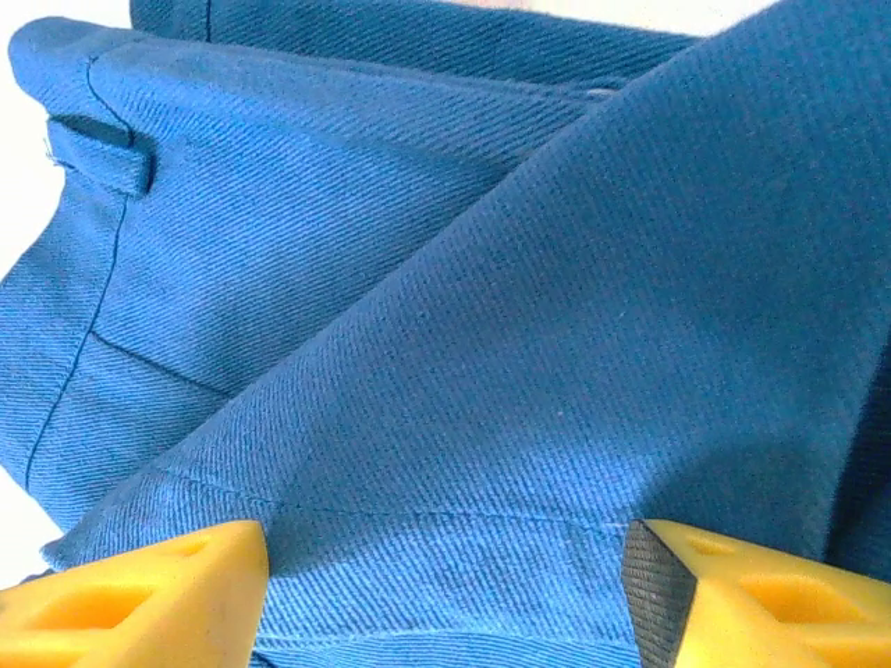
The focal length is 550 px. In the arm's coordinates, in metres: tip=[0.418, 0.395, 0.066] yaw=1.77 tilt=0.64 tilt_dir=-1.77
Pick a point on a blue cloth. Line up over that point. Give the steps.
Blue cloth: pixel (443, 292)
Spot straight below the gripper: (449, 546)
Offset right in the picture ≈ -0.007 m
Offset up in the picture ≈ 0.041 m
Picture right, in the arm's axes = (cos(yaw), sin(yaw)) = (cos(1.77), sin(1.77)) = (-0.198, 0.980)
Picture up, in the arm's axes = (-sin(yaw), cos(yaw)) = (-0.980, -0.198)
Move = offset right × picture right + offset up × picture up = -0.007 × (-0.198, 0.980) + 0.041 × (-0.980, -0.198) = (-0.039, -0.015) m
Goal = tip + move = (0.418, 0.395) + (-0.039, -0.015) = (0.379, 0.380) m
Distance to move = √((-0.039)² + (-0.015)²) = 0.042 m
Lined up before the move (within 0.02 m)? 0.042 ≥ 0.02, so no
